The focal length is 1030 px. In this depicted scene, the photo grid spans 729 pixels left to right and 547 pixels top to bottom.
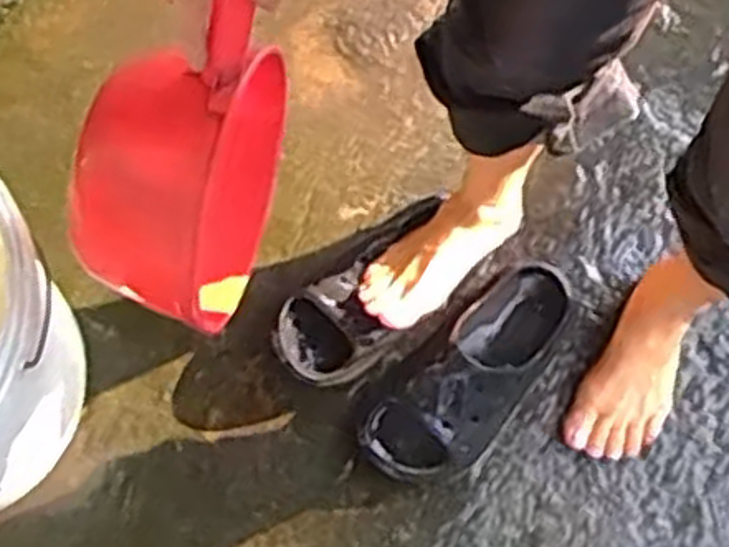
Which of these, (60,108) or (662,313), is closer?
(662,313)

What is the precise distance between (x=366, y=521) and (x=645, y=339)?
0.304m

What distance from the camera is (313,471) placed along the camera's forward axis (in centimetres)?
98.0

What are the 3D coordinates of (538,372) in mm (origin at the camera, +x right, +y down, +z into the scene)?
(161, 92, 994)

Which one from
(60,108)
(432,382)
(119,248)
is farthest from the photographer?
(60,108)

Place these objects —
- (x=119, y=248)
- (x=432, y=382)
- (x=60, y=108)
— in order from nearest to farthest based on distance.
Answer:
(x=119, y=248)
(x=432, y=382)
(x=60, y=108)

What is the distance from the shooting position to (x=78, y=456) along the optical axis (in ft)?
3.161

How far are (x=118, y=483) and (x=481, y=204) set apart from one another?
425 mm

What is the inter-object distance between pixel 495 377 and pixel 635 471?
16.4cm

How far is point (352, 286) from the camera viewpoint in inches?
38.12

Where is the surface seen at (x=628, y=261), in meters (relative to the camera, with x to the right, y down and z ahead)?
(0.265, -0.013, 1.066)

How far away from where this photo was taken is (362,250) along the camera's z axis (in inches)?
40.30

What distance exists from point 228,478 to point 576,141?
455mm

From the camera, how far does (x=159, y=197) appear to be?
587mm

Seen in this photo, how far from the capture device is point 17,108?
1053 millimetres

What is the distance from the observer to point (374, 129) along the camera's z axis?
43.01 inches

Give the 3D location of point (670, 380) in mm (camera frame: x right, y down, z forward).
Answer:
(285, 99, 1004)

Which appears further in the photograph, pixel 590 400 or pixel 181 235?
pixel 590 400

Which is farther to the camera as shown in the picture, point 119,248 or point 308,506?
point 308,506

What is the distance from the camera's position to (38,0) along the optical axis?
43.46 inches

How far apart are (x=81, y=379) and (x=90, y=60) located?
351 mm

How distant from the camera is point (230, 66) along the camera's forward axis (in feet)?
1.916

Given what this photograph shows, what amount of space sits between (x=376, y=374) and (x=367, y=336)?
0.219 ft
